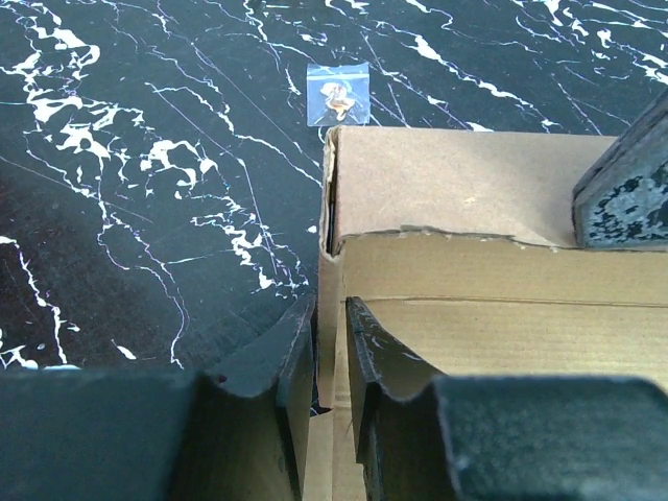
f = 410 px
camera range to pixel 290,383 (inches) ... 2.9
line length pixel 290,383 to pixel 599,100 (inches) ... 11.4
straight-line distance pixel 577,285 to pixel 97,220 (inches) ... 9.1
